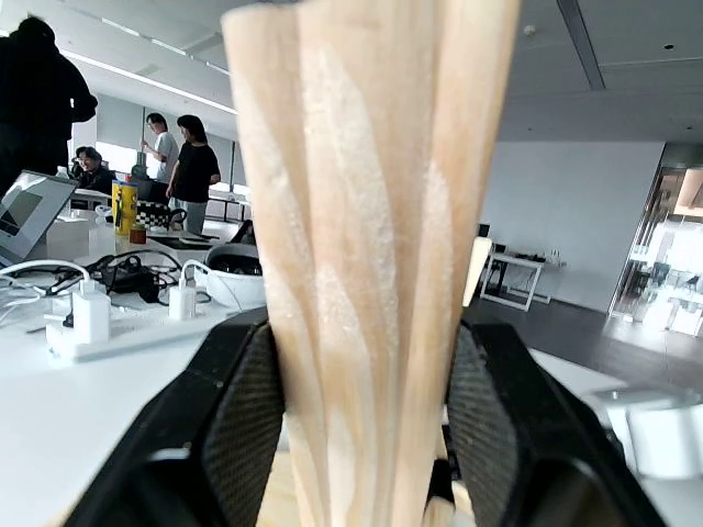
Q1. which one is more distant the surface at (379,439) or the surface at (42,178)
Reply in plain English.
A1. The surface at (42,178) is further.

Q2. From the camera's point of view, which is nearer: the surface at (333,101) or the surface at (360,493)? Reply in plain English.
A2. That's the surface at (333,101).

Q3. Say the depth of the surface at (458,428). In centimeters, please. Reply in plain English.
A3. About 7.4 cm.

Q4. What distance is the surface at (310,224) from the camera at in centimeters? Reply in plain English.
A4. 6.2 cm from the camera.

Q5. distance from camera to the surface at (447,348) in centimeters? Reply in plain English.
A5. That's 7.3 cm.

